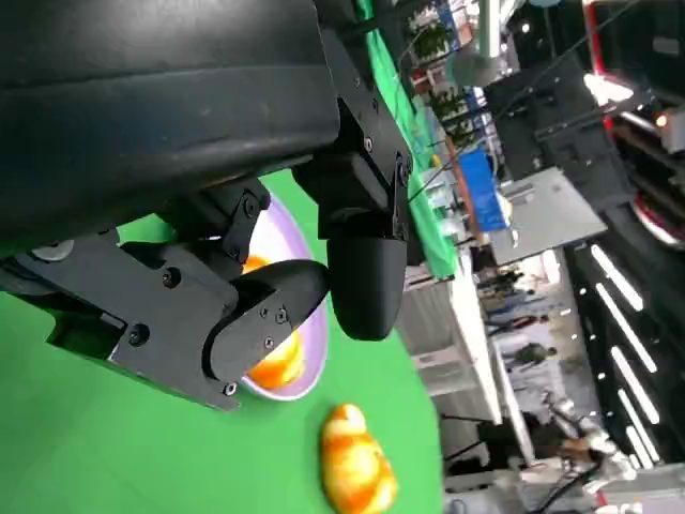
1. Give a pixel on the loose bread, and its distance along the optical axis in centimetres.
<356, 471>, 38.0 cm
